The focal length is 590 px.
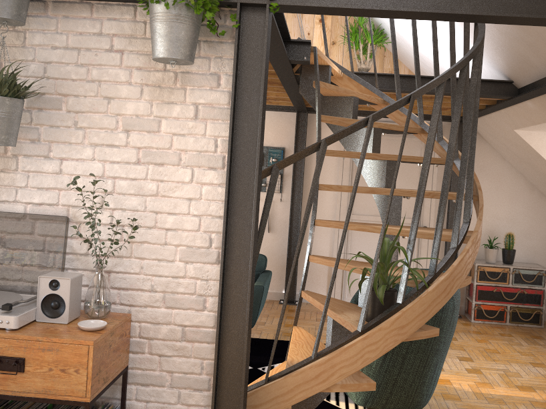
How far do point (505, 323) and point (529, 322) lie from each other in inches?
10.9

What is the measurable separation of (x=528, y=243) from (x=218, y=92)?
571cm

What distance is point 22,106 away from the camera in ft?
8.36

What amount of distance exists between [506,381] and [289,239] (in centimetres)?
314

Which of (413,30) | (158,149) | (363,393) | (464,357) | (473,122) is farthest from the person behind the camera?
(464,357)

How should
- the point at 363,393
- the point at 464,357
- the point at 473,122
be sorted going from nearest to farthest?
the point at 473,122 → the point at 363,393 → the point at 464,357

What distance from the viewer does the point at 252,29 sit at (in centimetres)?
256

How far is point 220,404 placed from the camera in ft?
8.74

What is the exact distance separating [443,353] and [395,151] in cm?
354

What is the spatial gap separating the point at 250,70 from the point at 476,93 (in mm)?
1585

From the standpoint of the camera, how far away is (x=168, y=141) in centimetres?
266

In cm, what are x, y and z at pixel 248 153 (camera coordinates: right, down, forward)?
(-11, -23, 259)

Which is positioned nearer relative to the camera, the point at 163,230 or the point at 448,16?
the point at 448,16

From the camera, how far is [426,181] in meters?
2.96

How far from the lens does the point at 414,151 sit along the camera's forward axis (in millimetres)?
7184

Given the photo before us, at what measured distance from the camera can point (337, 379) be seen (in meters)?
2.79

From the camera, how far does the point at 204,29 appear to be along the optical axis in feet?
8.58

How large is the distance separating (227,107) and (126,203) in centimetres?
63

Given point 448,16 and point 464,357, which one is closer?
point 448,16

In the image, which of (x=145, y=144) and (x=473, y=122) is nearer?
(x=145, y=144)

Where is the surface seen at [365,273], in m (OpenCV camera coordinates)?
(0.52, 0.39, 3.35)

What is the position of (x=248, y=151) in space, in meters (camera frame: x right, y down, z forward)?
(-0.11, -0.23, 2.59)

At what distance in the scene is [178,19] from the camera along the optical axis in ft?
7.73
